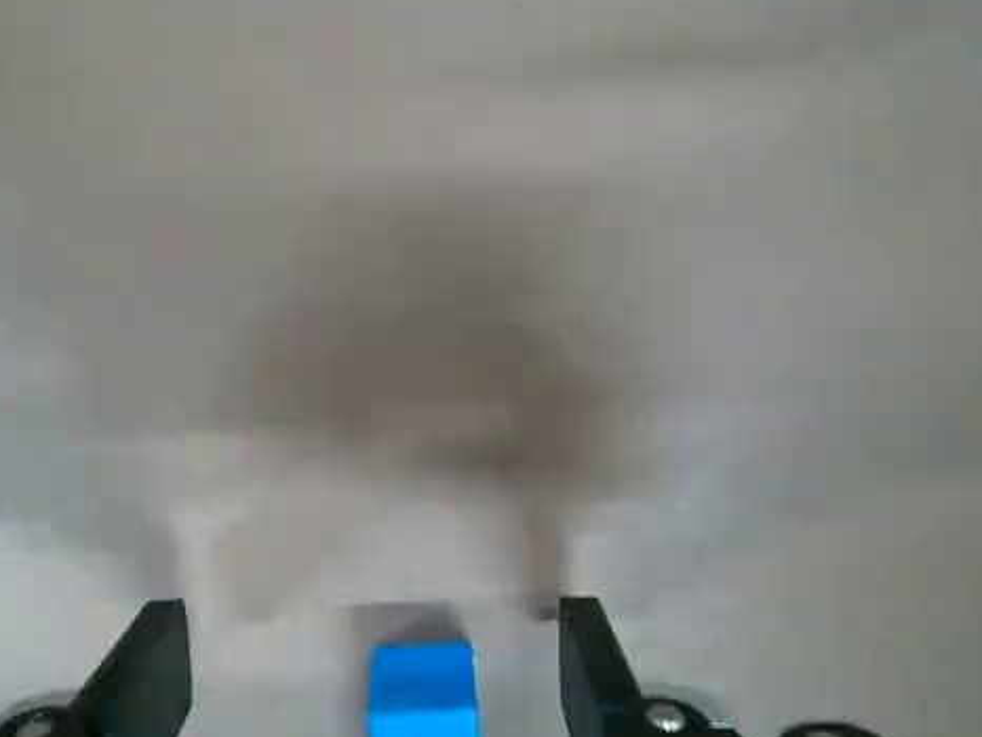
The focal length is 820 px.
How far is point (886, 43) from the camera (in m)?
0.138
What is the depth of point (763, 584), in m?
0.161
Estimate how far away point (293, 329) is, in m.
0.148
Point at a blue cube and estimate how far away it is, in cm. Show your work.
Pixel: (426, 729)
Opposite edges: (370, 726), (477, 720)
Span in pixels = √((477 - 370)² + (726 - 720)²) = 107 px
Real span ≈ 1.9 cm
Distance from the camera = focal length · real span / span in pixels = 820 · 1.9 / 107 = 14.6 cm
